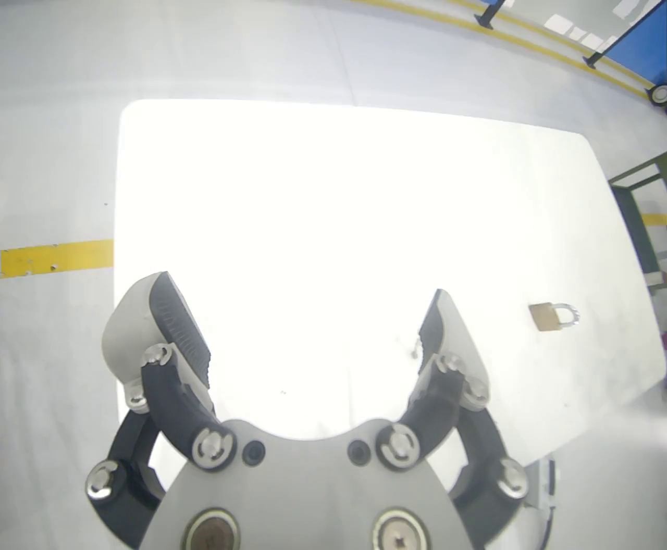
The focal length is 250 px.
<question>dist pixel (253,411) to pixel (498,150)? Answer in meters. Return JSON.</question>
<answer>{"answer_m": 0.605}</answer>
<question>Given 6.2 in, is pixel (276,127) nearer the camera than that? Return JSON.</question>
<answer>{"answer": false}</answer>
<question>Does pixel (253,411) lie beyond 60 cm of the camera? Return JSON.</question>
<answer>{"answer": false}</answer>
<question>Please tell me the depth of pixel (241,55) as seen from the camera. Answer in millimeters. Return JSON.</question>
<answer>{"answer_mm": 1163}</answer>
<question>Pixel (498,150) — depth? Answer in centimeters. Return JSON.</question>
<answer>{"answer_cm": 45.9}</answer>
